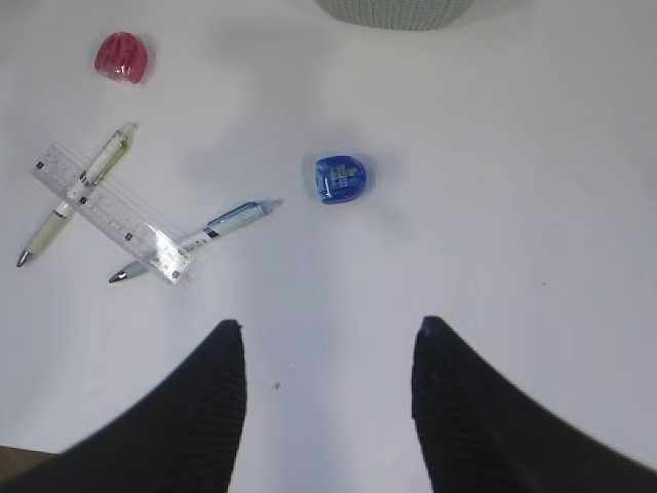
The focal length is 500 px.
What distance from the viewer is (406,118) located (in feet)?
1.38

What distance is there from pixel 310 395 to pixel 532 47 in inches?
13.21

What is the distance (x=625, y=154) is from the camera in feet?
1.32

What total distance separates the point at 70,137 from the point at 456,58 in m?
0.34

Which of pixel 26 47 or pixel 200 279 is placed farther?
pixel 26 47

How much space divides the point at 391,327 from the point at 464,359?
1.012ft

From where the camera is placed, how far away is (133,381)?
0.41m

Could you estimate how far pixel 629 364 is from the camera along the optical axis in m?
0.38

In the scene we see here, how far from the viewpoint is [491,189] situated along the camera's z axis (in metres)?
0.41

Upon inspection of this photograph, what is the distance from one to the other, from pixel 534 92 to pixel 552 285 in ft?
0.51

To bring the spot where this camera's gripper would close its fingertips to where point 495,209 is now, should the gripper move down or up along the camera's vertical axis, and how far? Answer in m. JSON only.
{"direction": "up", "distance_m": 0.040}

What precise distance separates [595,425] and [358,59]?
0.34m

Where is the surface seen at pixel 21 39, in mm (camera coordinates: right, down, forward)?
(-276, -168, 454)

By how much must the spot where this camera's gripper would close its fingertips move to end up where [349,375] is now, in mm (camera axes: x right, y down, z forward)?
(16, 91, 274)

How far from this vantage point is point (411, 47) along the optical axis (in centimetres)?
42.8

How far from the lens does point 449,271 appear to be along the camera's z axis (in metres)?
0.40

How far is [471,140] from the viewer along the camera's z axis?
41.4cm

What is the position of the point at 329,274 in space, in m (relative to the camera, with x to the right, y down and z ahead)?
(-0.001, 0.039, 0.407)

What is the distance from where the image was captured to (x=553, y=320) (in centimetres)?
39.0

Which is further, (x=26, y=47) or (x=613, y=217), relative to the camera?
(x=26, y=47)

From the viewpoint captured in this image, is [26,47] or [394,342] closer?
[394,342]

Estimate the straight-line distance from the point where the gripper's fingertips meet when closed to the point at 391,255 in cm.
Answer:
28.9

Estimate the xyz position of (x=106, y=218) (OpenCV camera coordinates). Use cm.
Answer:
(-18.7, -0.7, 42.4)

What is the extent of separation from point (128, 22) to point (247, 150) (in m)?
0.16

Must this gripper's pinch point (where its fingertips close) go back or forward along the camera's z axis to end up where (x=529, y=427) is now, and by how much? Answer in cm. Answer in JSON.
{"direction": "back", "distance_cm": 4.7}
